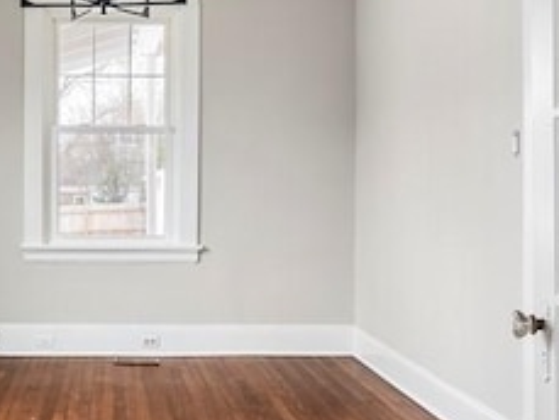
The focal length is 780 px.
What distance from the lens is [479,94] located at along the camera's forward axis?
3.73 meters

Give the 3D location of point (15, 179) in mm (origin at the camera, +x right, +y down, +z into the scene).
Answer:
(-1741, -200, 4950)

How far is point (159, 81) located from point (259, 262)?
1374 millimetres

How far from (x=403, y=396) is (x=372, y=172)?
1398 mm

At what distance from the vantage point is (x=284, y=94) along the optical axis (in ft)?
17.4

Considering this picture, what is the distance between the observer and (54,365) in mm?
4722

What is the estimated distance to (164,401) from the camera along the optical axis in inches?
161

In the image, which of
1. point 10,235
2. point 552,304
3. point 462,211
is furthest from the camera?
point 10,235

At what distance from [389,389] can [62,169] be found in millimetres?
2419

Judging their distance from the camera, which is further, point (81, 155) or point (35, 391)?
point (81, 155)

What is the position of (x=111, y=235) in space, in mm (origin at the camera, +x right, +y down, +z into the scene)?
(-1133, 173, 5142)

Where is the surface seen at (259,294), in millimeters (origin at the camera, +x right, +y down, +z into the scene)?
(-158, 555, 5305)

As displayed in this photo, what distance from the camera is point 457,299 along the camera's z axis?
13.1 ft

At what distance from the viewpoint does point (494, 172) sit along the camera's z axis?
3615 mm

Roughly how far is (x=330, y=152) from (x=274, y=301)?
1.05m

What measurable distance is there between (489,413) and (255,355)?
6.29ft

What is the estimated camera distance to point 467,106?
152 inches

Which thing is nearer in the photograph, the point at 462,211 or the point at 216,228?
the point at 462,211

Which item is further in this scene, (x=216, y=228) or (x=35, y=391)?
(x=216, y=228)

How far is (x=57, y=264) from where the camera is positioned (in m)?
5.01

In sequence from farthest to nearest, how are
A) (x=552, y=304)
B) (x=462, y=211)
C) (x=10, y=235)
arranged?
1. (x=10, y=235)
2. (x=462, y=211)
3. (x=552, y=304)

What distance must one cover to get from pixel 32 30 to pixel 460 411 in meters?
3.34

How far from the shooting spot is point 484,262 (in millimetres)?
3689
